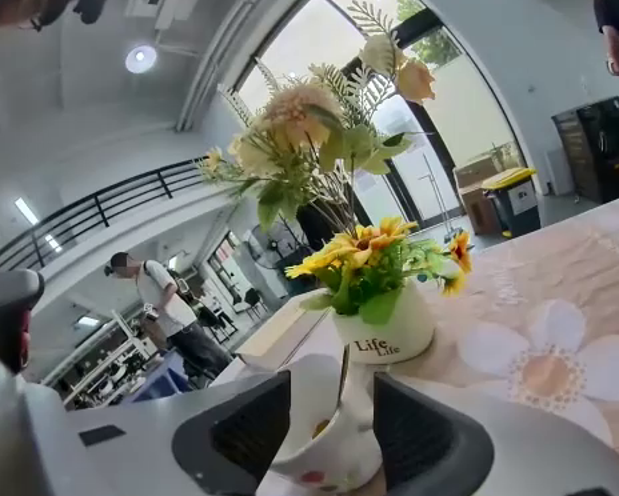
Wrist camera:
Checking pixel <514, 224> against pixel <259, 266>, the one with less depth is pixel <514, 224>.
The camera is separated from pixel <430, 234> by 2.53 m.
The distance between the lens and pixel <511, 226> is 1.20 m.
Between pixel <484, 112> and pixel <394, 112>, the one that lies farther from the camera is pixel <394, 112>.
